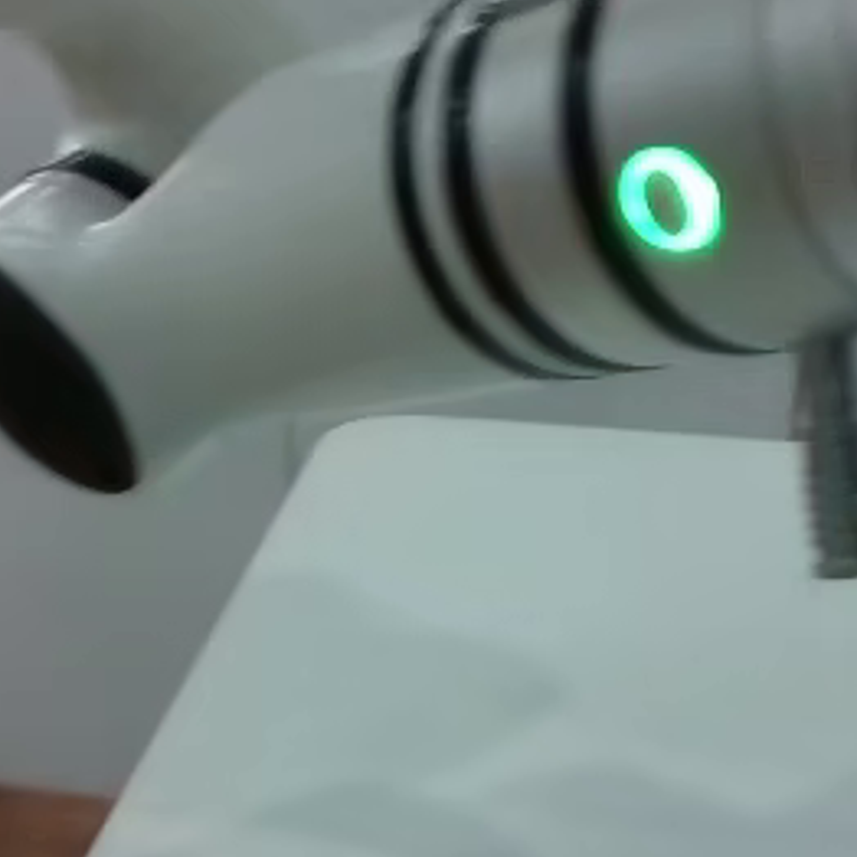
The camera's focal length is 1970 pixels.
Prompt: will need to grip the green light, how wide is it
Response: I'd put it at 1.5 centimetres.

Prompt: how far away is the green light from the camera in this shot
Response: Estimated at 28.0 centimetres.

